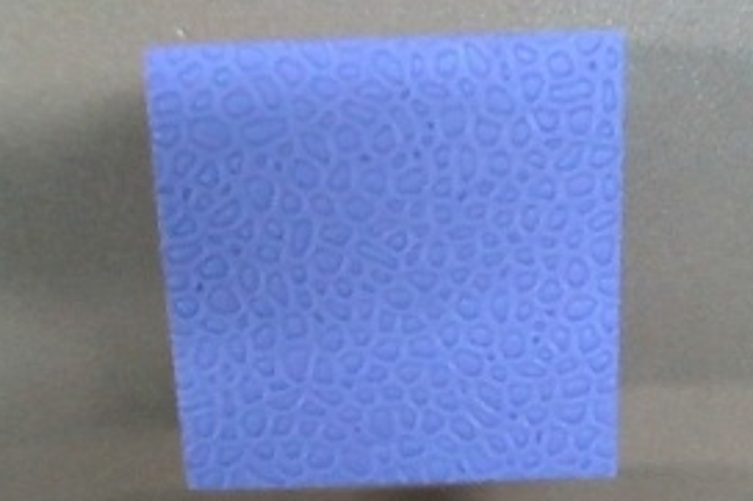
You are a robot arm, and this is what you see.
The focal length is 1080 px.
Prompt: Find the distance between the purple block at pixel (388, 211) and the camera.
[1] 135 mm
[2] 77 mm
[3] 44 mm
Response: 1

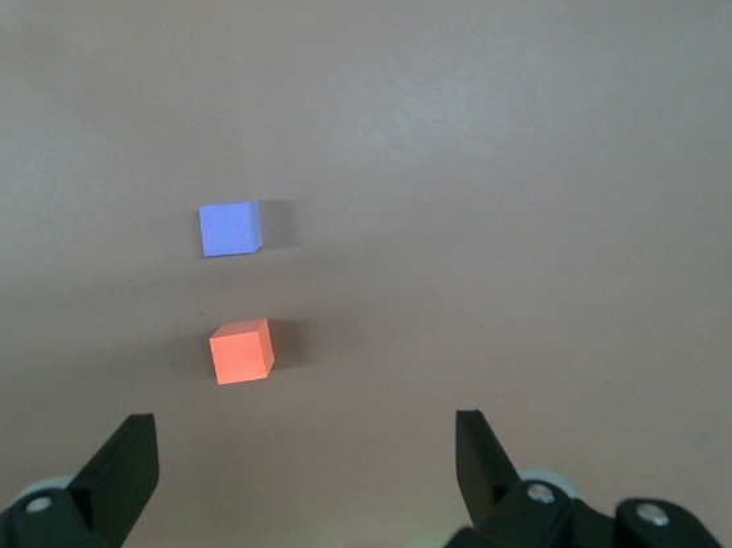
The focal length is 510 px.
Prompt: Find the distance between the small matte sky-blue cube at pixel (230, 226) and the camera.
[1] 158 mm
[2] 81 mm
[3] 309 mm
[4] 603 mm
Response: 4

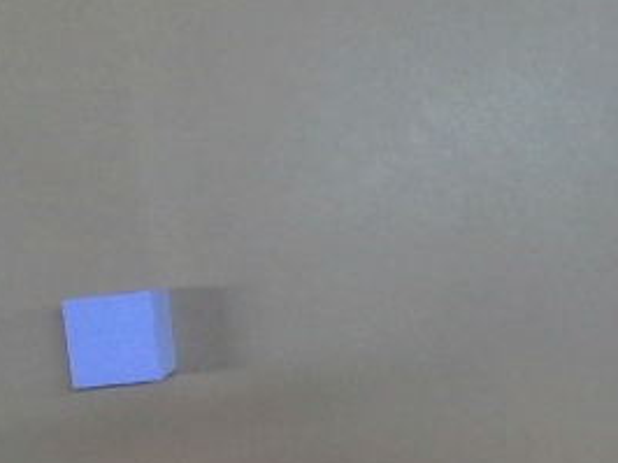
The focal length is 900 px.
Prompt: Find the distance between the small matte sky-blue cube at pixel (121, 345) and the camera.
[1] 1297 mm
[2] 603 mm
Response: 2

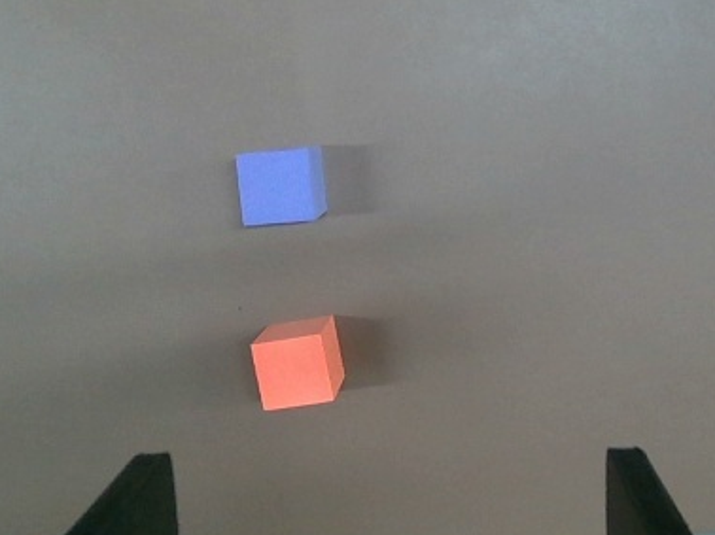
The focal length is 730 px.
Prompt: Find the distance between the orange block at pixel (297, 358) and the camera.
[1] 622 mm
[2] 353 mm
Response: 1

